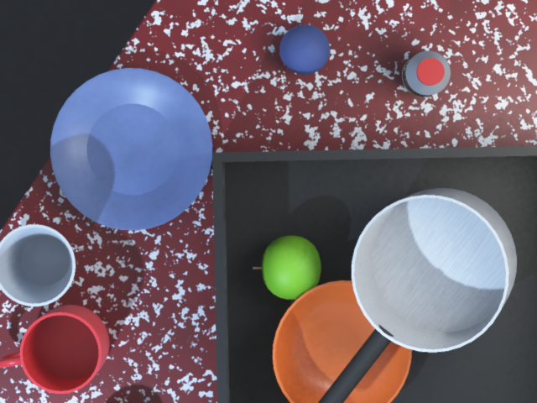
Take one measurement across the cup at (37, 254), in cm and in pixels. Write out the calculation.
Actual size ≈ 8.9 cm
Edge pixels: (37, 224), (37, 306)
Apparent size = 306 - 224 = 82 px
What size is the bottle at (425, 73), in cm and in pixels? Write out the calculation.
Actual size ≈ 4.8 cm
Edge pixels: (416, 54), (435, 93)
Apparent size = sqrt((435 - 416)^2 + (93 - 54)^2) = 43 px
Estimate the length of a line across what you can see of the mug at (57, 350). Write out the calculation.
Actual size ≈ 9.0 cm
Edge pixels: (32, 325), (89, 381)
Apparent size = sqrt((89 - 32)^2 + (381 - 325)^2) = 80 px
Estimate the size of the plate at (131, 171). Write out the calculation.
Actual size ≈ 18.3 cm
Edge pixels: (131, 68), (131, 229)
Apparent size = 229 - 68 = 161 px
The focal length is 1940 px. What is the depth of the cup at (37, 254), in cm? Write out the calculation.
Distance = focal length * actual size / apparent size = 1940 * 8.9 / 82 = 210.6 cm
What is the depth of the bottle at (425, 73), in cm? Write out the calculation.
Distance = focal length * actual size / apparent size = 1940 * 4.8 / 43 = 216.6 cm
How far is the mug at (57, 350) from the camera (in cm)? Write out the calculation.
Distance = focal length * actual size / apparent size = 1940 * 9.0 / 80 = 218.2 cm
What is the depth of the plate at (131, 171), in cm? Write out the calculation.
Distance = focal length * actual size / apparent size = 1940 * 18.3 / 161 = 220.5 cm
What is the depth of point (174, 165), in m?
2.230
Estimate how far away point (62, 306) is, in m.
2.230
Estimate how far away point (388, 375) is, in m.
2.223
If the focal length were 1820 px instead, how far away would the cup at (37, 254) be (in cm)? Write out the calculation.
Distance = focal length * actual size / apparent size = 1820 * 8.9 / 82 = 197.5 cm
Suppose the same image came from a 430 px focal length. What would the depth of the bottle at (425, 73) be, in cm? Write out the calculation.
Distance = focal length * actual size / apparent size = 430 * 4.8 / 43 = 48.0 cm
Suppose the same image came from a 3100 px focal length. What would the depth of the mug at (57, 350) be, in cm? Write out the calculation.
Distance = focal length * actual size / apparent size = 3100 * 9.0 / 80 = 348.8 cm
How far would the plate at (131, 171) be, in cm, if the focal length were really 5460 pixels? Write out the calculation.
Distance = focal length * actual size / apparent size = 5460 * 18.3 / 161 = 620.6 cm
